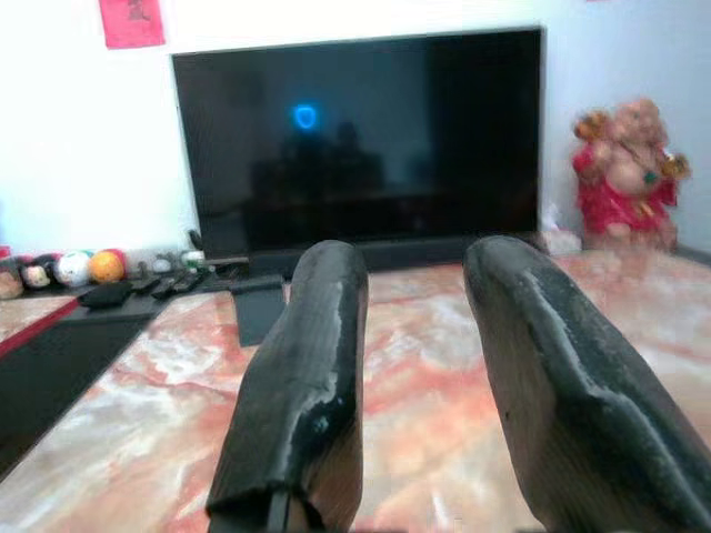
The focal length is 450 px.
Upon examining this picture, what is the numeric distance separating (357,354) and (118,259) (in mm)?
1616

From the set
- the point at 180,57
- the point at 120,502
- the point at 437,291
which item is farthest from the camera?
the point at 180,57

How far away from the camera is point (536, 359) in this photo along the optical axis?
0.065m

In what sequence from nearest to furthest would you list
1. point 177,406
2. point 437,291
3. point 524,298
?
point 524,298 < point 177,406 < point 437,291

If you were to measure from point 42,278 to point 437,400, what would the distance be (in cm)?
149.9

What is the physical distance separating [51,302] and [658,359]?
97.1 cm

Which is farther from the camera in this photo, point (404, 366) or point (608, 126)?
point (608, 126)

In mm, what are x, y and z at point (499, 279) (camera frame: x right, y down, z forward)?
(26, 4, 80)

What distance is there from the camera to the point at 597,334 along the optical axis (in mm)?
63

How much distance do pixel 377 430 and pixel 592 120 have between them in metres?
1.304

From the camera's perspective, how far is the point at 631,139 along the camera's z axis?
129.1 centimetres

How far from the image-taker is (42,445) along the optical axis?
0.408m

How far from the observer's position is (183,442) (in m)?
0.392

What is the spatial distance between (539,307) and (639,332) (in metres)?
0.534

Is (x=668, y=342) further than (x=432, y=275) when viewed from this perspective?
No

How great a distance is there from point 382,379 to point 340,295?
0.409 meters

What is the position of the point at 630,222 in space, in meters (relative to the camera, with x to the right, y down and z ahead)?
(0.814, -0.103, 1.306)

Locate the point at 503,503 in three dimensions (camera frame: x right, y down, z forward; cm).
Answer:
(10.0, 16.4, 29.5)

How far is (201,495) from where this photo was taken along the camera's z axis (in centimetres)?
32.8

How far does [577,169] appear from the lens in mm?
1337

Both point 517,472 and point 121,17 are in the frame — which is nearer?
point 517,472

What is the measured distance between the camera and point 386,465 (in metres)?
0.341

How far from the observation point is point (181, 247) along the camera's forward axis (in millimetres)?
1537
